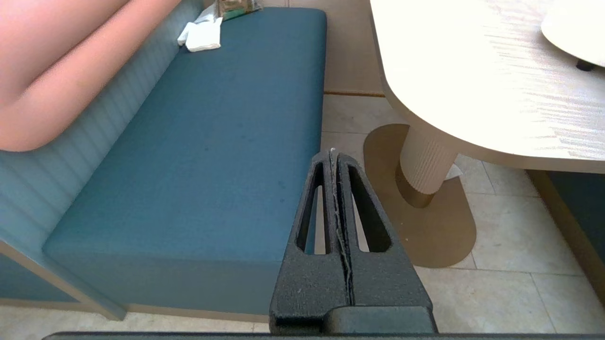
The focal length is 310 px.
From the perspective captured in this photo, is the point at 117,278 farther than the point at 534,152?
Yes

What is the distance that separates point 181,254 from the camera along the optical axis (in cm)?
54.3

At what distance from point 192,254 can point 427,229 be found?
89.7cm

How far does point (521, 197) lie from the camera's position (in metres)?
1.300

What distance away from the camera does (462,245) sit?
3.660ft

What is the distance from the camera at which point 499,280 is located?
3.500ft

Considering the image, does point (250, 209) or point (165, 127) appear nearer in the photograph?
point (250, 209)

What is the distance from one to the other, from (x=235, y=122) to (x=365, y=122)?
93.9 centimetres

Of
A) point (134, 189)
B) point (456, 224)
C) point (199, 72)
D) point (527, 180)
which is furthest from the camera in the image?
point (527, 180)

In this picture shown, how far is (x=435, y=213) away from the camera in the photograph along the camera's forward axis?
120.2 centimetres

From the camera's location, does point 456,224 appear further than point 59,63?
Yes

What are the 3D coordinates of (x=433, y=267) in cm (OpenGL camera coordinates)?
(44.6, -32.0, -108.1)

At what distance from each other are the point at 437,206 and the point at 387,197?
19.9 centimetres

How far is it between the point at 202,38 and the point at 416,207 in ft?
3.355

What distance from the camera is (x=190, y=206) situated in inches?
24.09

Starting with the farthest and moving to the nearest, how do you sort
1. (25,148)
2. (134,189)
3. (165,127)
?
1. (165,127)
2. (134,189)
3. (25,148)

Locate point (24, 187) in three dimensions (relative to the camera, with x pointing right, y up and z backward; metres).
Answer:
(-0.472, -0.018, -0.512)

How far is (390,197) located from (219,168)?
30.71 inches

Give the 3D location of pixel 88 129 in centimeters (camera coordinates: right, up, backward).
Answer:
(-46.6, 10.1, -65.4)

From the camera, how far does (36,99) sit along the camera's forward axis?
0.495m

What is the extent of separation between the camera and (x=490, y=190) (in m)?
1.320

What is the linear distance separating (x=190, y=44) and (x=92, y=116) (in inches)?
20.46

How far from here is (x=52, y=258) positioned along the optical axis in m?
0.561
